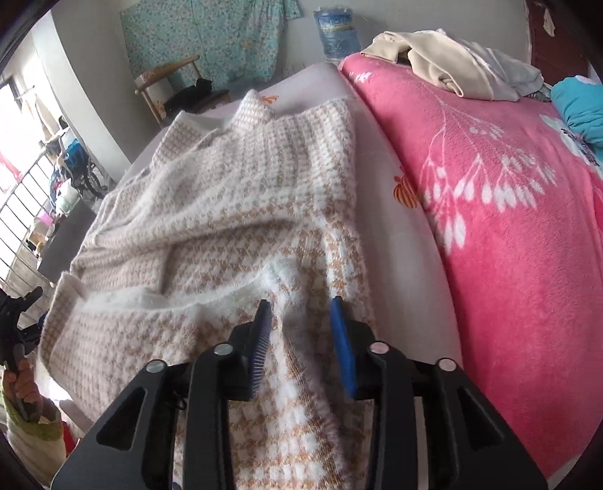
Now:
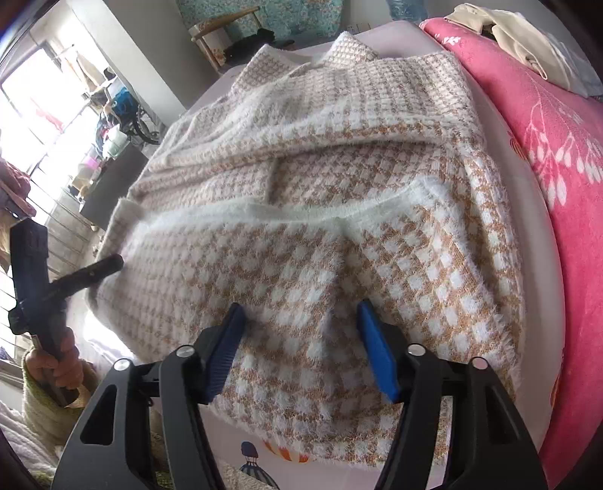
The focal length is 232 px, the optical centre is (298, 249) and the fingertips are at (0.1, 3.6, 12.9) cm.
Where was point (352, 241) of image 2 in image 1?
[212, 326]
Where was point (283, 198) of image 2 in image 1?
[172, 285]
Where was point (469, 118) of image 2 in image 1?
[336, 180]
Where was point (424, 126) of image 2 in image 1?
[277, 206]
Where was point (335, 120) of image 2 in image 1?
[205, 209]
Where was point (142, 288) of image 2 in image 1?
[81, 360]
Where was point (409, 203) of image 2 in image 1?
[261, 288]
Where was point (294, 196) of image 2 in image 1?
[179, 284]
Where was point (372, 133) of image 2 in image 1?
[230, 222]
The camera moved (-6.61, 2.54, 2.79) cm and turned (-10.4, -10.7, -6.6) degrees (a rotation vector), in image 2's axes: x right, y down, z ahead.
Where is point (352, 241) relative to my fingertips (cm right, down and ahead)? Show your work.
Same point in image 1: (212, 326)
Lens distortion: too large to triangulate
Depth ≈ 13.2 cm
Right of the camera = (x - centre x) · depth / focal length = (352 - 298) · 13.2 / 232 = 3.1 cm
Down from the camera = (y - centre y) · depth / focal length = (241 - 249) · 13.2 / 232 = -0.5 cm
Offset = (right, down, depth) - fingertips = (3.1, -0.5, 13.2) - (0.1, 3.6, 12.9) = (3.0, -4.1, 0.3) cm
Between the fingers? no
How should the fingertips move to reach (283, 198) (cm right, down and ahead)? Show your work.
Same point in image 1: (172, 285)
Lens distortion: too large to triangulate
Depth ≈ 17.6 cm
Right of the camera = (x - centre x) · depth / focal length = (283 - 298) · 17.6 / 232 = -1.1 cm
Down from the camera = (y - centre y) · depth / focal length = (198 - 249) · 17.6 / 232 = -3.9 cm
Offset = (right, down, depth) - fingertips = (-1.1, -3.9, 17.6) - (0.1, 3.6, 12.9) = (-1.2, -7.5, 4.7) cm
Between the fingers? no
